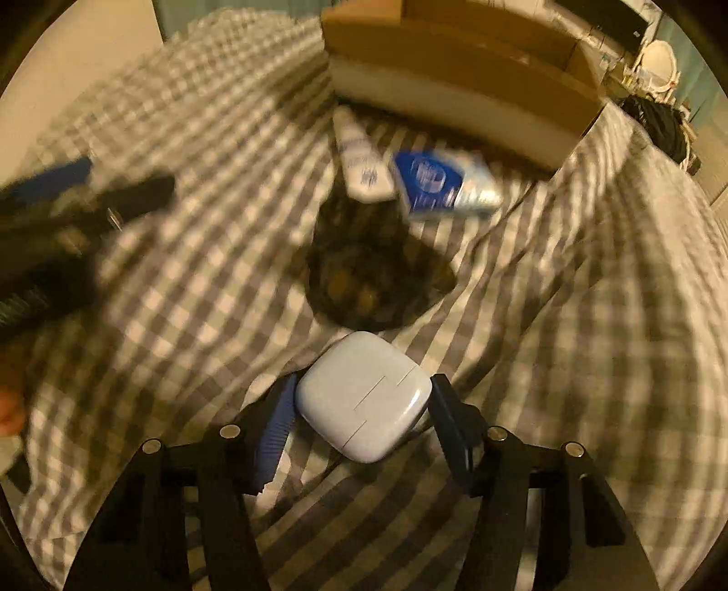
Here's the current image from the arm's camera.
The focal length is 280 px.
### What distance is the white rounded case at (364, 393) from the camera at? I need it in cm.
9.5 centimeters.

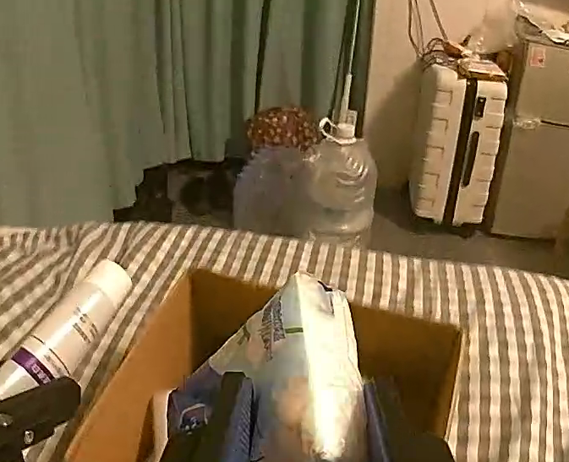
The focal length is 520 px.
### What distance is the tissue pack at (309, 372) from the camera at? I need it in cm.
11.6 centimeters.

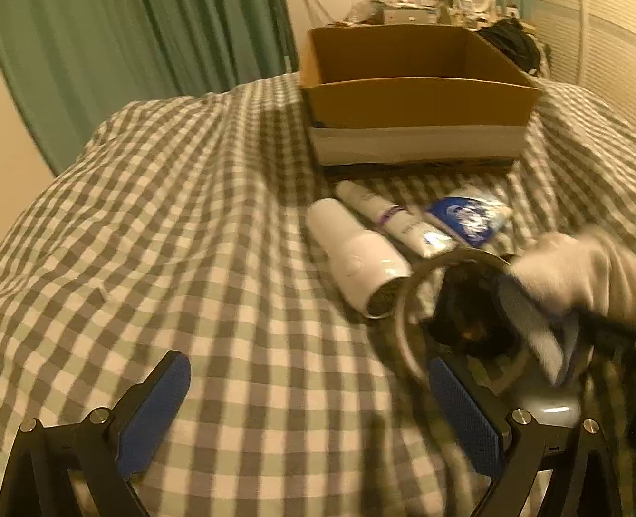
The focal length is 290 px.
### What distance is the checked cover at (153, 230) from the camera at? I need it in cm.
18.3 centimeters.

